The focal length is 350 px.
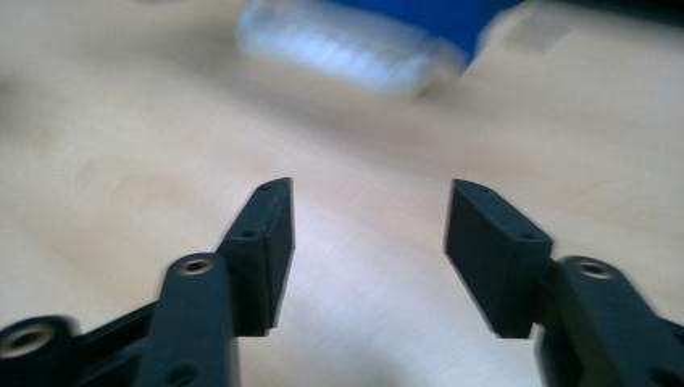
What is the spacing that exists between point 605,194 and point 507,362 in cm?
12.6

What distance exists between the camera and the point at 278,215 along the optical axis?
3.28 inches

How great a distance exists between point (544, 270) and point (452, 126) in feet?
0.594

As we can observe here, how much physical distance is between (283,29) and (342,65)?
73mm

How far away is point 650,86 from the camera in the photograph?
291 mm

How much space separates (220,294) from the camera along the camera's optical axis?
61 mm

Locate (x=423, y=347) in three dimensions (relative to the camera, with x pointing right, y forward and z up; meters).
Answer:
(0.033, 0.141, -0.062)

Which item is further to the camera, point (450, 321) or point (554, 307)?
point (450, 321)

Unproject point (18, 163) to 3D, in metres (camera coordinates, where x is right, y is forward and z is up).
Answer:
(-0.185, 0.200, 0.017)

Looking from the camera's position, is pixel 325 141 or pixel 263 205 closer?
pixel 263 205

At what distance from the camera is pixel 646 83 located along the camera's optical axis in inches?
11.61

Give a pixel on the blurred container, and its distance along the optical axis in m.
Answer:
(347,49), 0.276 m

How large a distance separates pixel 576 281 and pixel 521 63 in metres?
0.301

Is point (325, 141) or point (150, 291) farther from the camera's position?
point (325, 141)

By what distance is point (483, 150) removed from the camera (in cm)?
22.3

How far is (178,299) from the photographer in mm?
60

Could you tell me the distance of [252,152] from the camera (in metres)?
0.215

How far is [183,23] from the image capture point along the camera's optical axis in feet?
1.095
